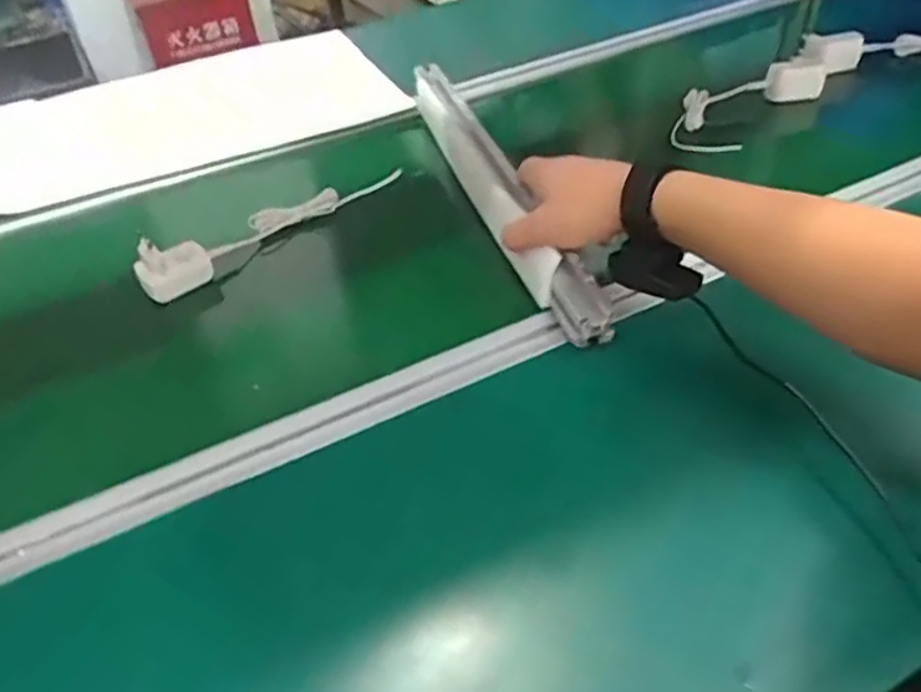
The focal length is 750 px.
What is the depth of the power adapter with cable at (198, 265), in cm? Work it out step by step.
Edge pixels: (137, 245), (402, 173)
Real size ≈ 26.5 cm
Apparent size = √((402 − 137)² + (245 − 173)²) = 275 px
Depth = focal length × real size / apparent size = 750 × 26.5 / 275 = 72.3 cm
